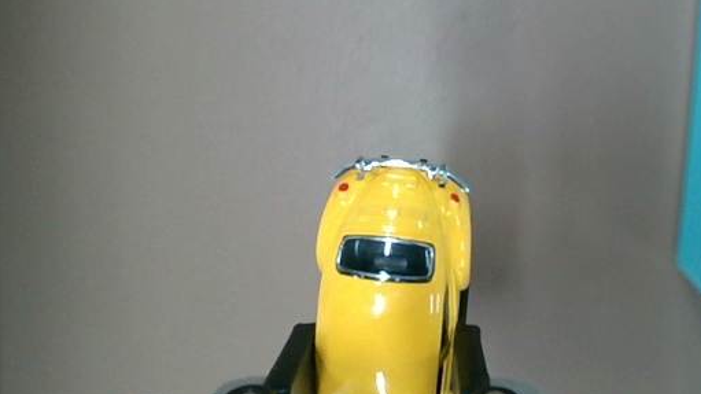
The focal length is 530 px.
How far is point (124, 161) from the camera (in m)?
0.345
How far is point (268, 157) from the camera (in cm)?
33.7
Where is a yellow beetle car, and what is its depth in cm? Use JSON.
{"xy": [394, 234], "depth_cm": 14.9}
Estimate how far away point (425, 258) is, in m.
0.147
